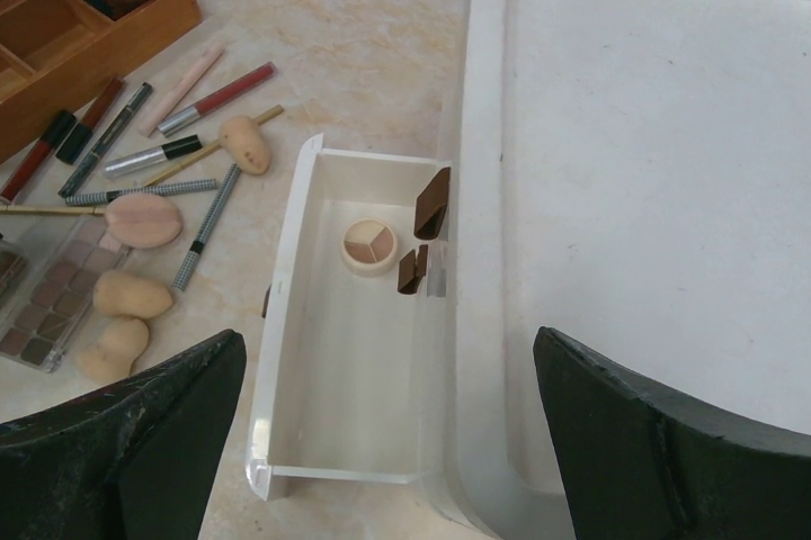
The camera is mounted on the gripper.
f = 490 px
How far is the small round compact at pixel column 371, row 244 beyond where the jaws currently end, along the gripper axis?
Approximately 206 mm.
Is the eyeshadow palette at pixel column 32, row 338 to the gripper's left or to its right?
From what I can see, left.
Measure the gap from the fingertips to the brown clip at pixel column 433, row 197.
About 96 mm from the brown clip at pixel column 433, row 197.
How far does the arm still need to advance before the fingertips are even with the eyeshadow palette at pixel column 32, row 338?
Roughly 127 mm ahead of the tips.
Looking at the gripper, is the small round compact at pixel column 371, row 244 off to its left or its right?
Left, that's it.
